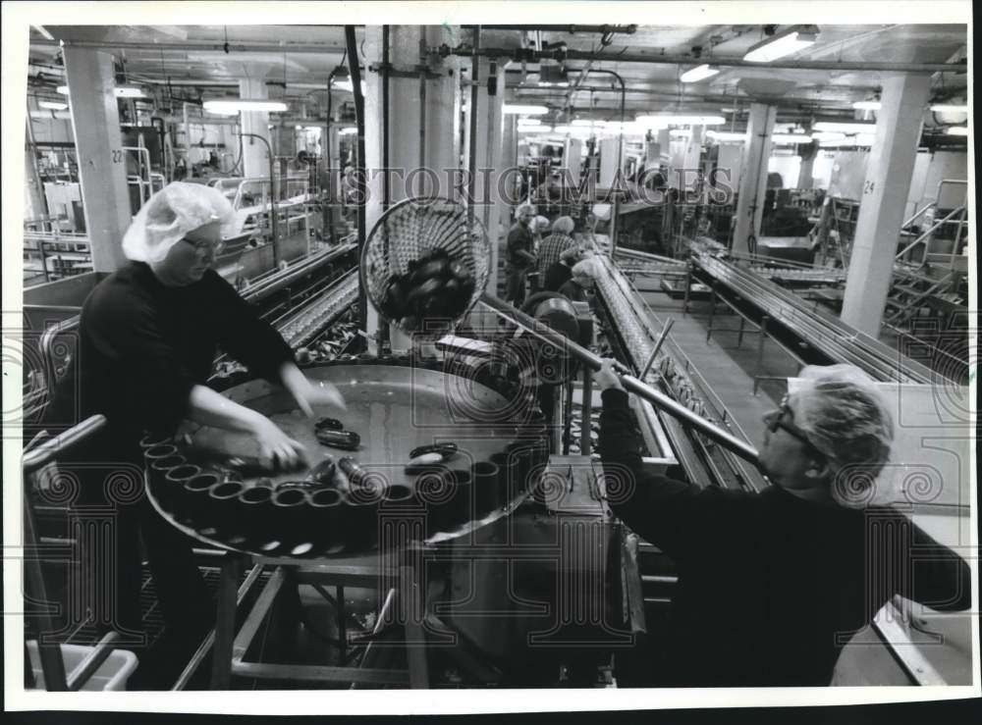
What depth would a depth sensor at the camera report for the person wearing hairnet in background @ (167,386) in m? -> 2.26 metres.
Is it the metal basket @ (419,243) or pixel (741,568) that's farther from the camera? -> The metal basket @ (419,243).
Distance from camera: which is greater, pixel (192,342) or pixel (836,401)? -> Pixel (192,342).
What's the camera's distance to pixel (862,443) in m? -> 1.95 metres.
